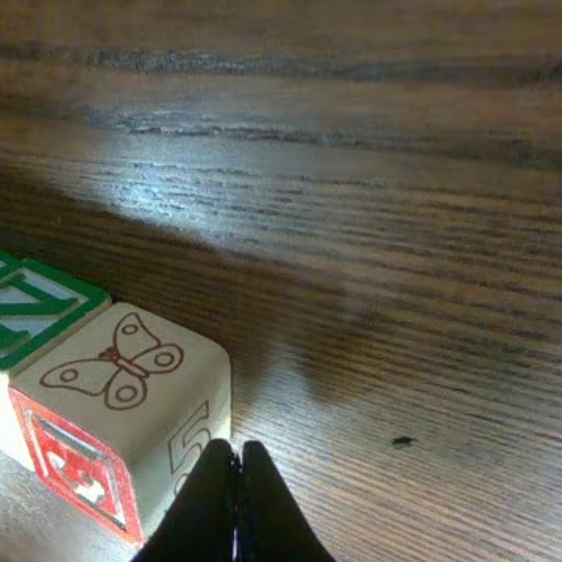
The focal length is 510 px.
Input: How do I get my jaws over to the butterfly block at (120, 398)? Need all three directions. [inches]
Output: 0.8 in to the left; 0.6 in up; 0.0 in forward
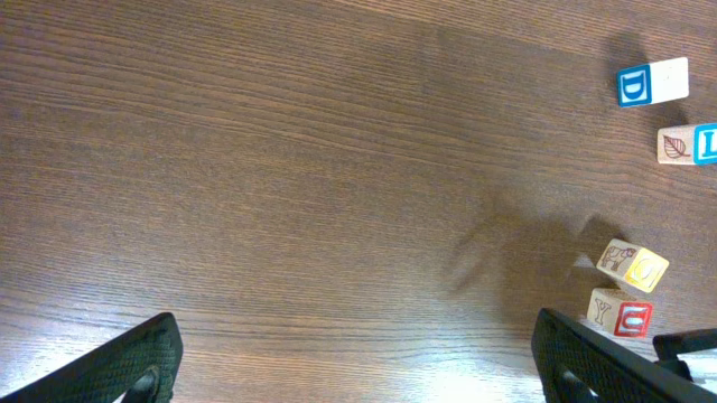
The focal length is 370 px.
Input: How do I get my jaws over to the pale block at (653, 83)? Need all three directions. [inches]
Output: 8.7 in to the right; 1.3 in up; 8.3 in forward
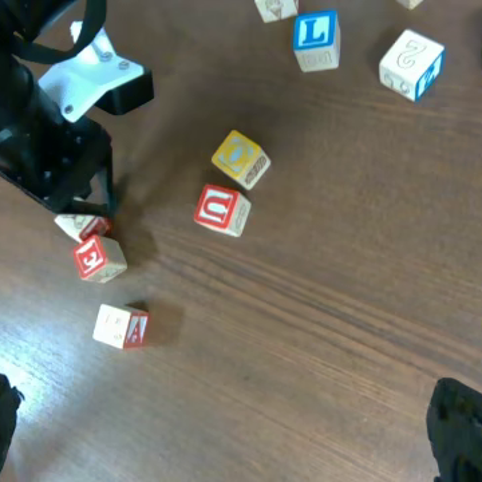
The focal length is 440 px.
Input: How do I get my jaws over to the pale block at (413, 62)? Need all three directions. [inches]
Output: 5.2 in to the right; 2.3 in up; 9.8 in forward
